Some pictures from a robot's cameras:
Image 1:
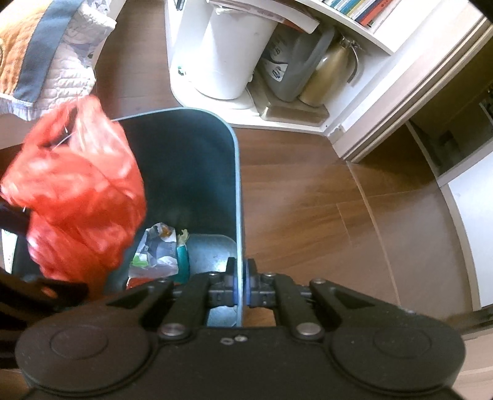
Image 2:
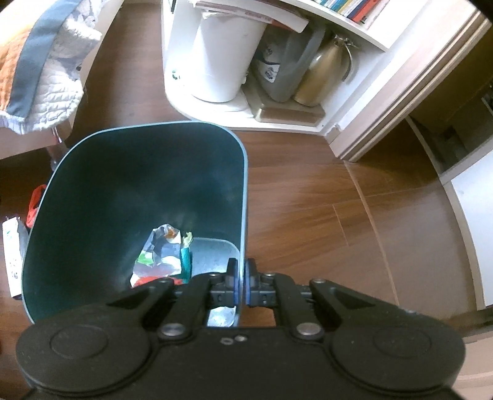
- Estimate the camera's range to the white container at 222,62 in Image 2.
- Close to 51.5 centimeters.
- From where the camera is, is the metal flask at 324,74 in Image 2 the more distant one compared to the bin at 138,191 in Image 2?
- yes
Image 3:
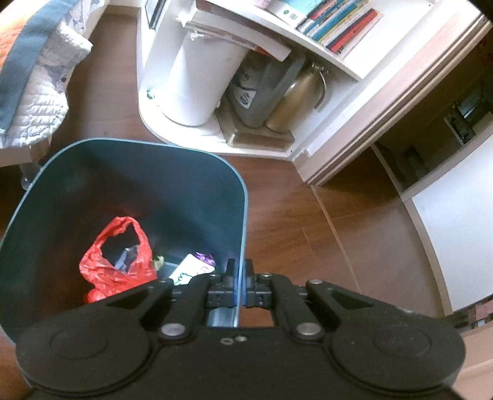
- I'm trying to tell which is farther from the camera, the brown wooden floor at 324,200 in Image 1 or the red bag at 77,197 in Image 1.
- Farther: the brown wooden floor
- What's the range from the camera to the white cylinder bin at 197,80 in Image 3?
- I'd say 52.3 centimeters.
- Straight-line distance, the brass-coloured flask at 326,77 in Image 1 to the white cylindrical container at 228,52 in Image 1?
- It's about 31.1 centimeters.
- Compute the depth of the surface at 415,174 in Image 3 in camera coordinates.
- Its depth is about 146.9 centimeters.
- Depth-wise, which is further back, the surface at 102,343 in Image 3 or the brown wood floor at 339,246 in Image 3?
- Looks like the brown wood floor at 339,246 in Image 3.
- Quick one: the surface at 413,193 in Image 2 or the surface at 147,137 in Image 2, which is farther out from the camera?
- The surface at 413,193 in Image 2 is the more distant one.
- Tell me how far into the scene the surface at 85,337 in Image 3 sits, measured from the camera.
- About 4.1 centimeters from the camera.
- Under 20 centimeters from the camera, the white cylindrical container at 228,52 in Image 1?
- no
